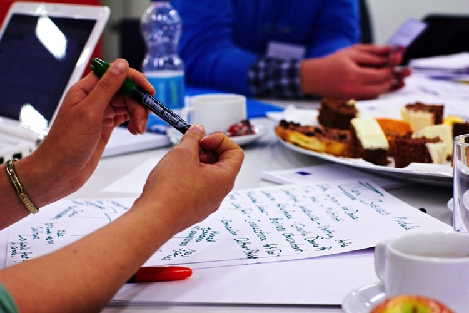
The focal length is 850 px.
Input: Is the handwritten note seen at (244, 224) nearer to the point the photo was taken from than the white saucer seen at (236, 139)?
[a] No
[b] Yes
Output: [b]
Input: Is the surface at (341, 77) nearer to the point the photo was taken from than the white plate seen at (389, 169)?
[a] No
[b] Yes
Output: [a]
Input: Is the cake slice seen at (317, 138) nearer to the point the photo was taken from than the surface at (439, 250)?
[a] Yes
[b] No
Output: [b]
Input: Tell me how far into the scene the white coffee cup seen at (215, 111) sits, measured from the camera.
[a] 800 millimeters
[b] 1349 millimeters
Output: [b]
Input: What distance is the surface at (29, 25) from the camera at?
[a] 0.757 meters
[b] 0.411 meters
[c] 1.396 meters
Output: [c]
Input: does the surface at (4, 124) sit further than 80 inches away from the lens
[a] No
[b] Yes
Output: [a]
